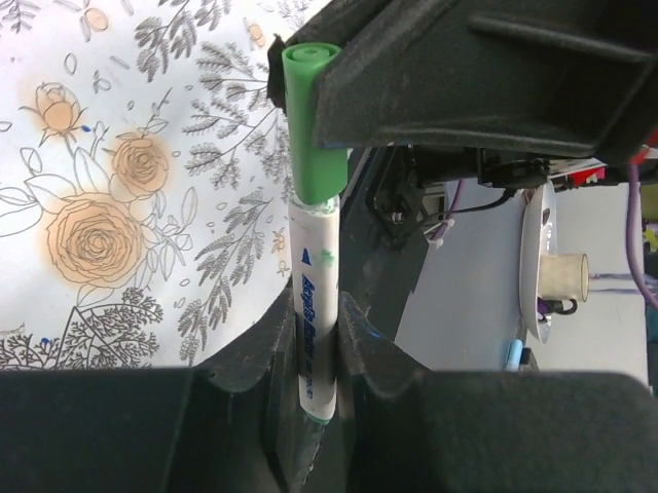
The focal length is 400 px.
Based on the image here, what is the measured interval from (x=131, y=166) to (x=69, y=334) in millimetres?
78

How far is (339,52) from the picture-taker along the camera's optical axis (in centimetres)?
7.0

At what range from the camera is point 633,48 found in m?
0.087

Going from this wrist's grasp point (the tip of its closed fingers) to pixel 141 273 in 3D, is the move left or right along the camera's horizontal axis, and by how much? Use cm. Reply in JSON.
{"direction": "left", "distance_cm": 8.2}

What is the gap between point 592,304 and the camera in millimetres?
2165

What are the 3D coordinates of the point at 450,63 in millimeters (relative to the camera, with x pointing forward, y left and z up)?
(77, -25, 36)

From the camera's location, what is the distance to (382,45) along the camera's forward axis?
2.65 inches

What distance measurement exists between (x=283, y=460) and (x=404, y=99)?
75 mm

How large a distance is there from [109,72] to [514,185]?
11.66 inches

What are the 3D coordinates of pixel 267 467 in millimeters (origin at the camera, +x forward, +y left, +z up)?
(69, 9, -38)

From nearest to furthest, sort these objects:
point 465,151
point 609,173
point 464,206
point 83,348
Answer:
point 83,348
point 465,151
point 464,206
point 609,173

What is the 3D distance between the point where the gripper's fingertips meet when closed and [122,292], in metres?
0.093

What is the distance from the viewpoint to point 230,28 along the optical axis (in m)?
0.233

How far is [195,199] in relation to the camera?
0.212m

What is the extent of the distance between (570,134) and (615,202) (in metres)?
2.922

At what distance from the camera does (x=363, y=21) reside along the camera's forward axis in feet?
0.258

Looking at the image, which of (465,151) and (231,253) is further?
(465,151)

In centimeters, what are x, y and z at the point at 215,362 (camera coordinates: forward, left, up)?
(8.1, 2.1, -2.3)

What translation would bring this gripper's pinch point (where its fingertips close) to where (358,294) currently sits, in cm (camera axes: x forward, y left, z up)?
(17.6, -3.1, -1.7)

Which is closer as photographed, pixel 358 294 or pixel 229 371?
pixel 229 371

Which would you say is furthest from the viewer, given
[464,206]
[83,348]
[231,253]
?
[464,206]

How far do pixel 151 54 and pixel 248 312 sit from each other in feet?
0.473

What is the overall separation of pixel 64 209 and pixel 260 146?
119mm

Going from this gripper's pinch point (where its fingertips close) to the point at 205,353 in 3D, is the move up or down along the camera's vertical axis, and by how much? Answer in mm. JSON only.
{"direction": "down", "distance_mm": 37}

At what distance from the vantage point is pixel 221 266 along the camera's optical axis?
0.223 m

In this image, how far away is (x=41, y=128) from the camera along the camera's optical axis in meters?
0.158
